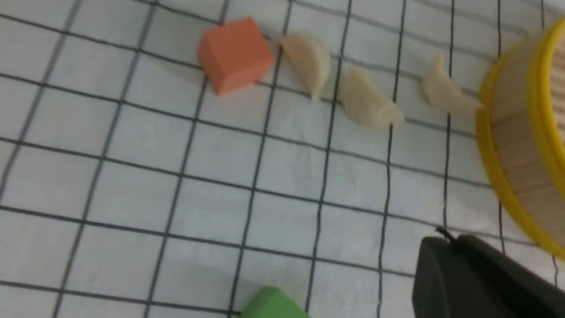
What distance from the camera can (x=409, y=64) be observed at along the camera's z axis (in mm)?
377

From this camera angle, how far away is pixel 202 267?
283mm

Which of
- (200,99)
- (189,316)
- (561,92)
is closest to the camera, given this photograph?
(189,316)

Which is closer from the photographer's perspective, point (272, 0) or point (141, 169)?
point (141, 169)

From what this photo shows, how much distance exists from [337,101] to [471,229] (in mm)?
140

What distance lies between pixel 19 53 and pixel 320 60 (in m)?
0.203

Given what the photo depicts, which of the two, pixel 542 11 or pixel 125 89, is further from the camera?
pixel 542 11

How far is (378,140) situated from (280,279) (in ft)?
0.425

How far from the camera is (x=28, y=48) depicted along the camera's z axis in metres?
0.292

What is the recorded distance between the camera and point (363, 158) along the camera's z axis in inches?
13.30

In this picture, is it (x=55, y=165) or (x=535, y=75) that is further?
(x=535, y=75)

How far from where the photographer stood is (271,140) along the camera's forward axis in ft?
1.055

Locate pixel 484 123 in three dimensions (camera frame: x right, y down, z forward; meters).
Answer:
(0.162, -0.028, 0.367)

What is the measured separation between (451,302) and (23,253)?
0.815ft

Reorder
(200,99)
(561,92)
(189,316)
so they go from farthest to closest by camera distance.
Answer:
(561,92) → (200,99) → (189,316)

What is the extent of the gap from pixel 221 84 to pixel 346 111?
10.1 centimetres

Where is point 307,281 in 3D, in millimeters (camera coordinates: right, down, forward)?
(16, 81, 299)

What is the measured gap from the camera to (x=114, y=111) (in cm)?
29.6

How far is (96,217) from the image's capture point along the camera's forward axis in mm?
274

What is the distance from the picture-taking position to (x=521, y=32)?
0.421 meters

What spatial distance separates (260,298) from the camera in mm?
275

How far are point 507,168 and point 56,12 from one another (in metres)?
0.340

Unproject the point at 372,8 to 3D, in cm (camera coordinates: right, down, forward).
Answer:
(7.6, -12.7, 38.4)
